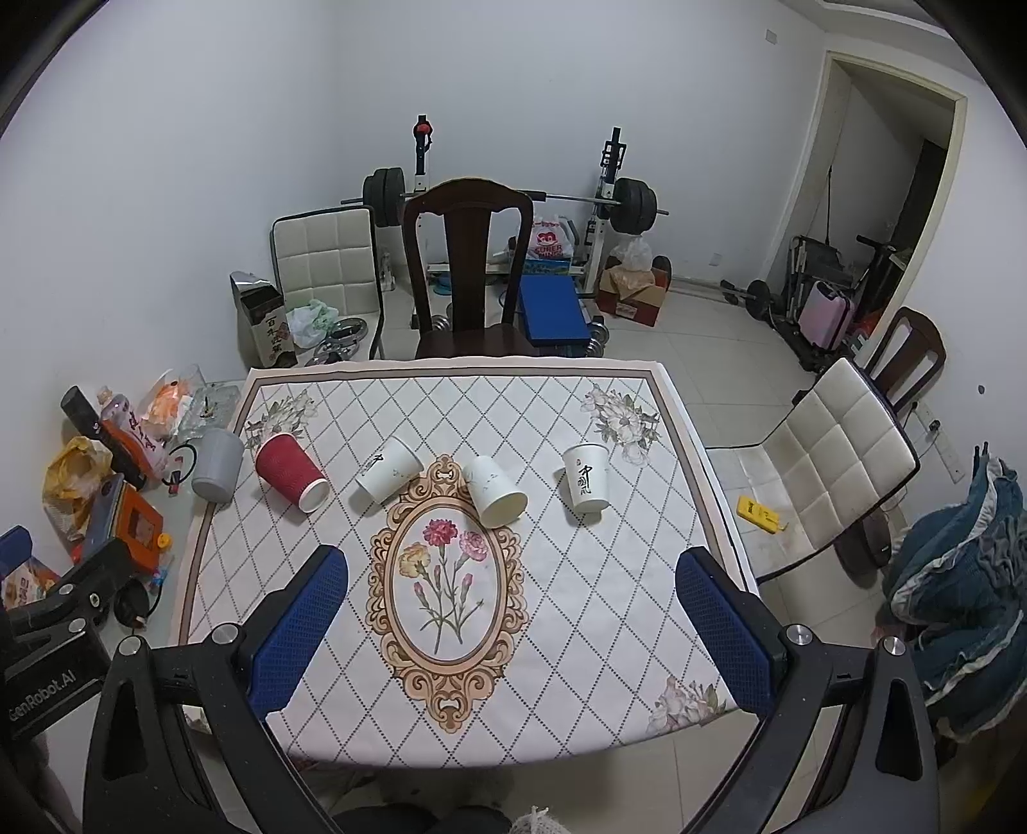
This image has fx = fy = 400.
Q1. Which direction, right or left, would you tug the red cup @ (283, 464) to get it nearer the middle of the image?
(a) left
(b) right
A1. b

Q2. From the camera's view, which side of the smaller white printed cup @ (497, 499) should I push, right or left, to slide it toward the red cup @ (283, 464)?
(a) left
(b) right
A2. b

